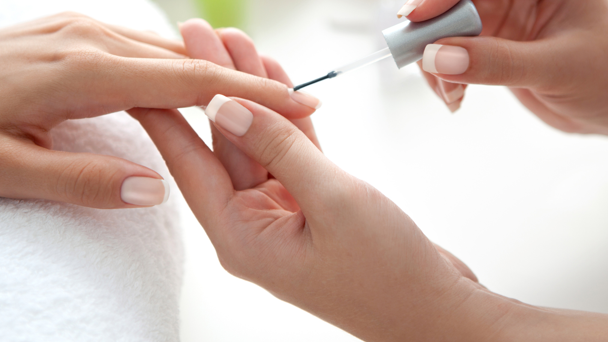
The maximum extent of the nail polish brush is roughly 6 cm.
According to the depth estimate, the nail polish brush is 35 cm from the camera.
